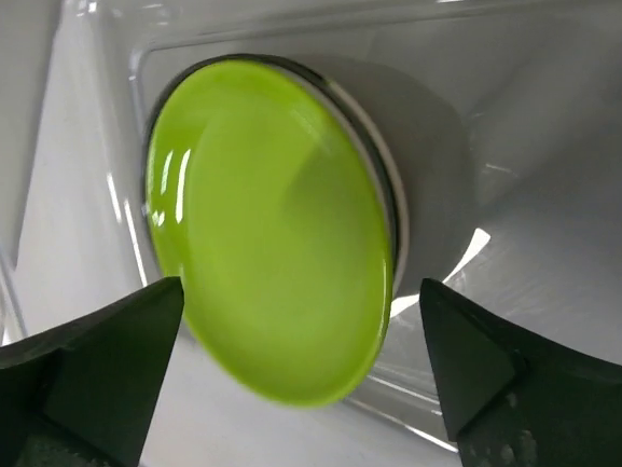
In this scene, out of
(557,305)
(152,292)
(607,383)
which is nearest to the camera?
(607,383)

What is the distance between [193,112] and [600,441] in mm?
192

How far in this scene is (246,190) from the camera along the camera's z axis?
202 mm

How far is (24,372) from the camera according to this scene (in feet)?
0.233

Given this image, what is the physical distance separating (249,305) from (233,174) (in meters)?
0.069

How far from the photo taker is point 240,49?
22.2 centimetres

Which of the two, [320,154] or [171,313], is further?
[320,154]

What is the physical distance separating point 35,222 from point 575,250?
47.2 cm

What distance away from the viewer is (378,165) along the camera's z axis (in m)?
0.165

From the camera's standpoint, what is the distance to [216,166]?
0.686 feet

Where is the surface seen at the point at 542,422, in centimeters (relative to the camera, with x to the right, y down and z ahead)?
(3.8, 3.1, 6.9)

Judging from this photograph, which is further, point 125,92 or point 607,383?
point 125,92

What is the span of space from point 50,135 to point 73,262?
0.121 meters

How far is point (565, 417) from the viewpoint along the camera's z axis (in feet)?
0.205

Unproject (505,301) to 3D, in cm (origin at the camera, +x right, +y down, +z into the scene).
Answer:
(8.4, 3.0, 18.2)

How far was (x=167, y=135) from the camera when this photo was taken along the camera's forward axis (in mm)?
213

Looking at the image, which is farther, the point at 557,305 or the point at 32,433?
the point at 557,305

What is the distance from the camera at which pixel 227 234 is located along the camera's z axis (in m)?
0.218

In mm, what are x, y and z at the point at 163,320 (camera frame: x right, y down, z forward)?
(-46, 27, 133)

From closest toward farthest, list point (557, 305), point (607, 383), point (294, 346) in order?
point (607, 383) < point (557, 305) < point (294, 346)

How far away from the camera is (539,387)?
7.0 cm

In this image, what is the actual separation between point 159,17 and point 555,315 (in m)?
0.261

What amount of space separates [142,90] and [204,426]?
271 mm
